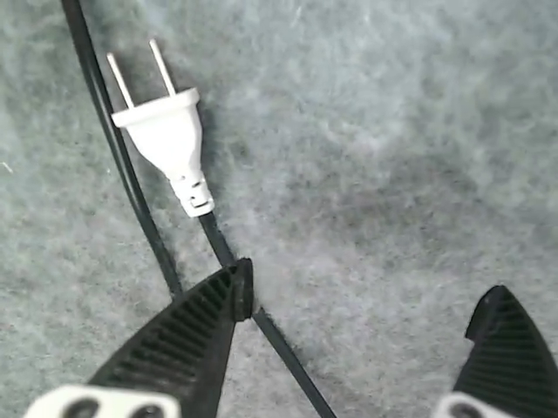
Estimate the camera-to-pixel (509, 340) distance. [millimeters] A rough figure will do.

approximately 94 mm

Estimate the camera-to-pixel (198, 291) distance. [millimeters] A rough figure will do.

approximately 107 mm

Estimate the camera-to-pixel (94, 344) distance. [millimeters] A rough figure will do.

approximately 163 mm

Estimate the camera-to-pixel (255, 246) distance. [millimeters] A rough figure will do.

approximately 141 mm

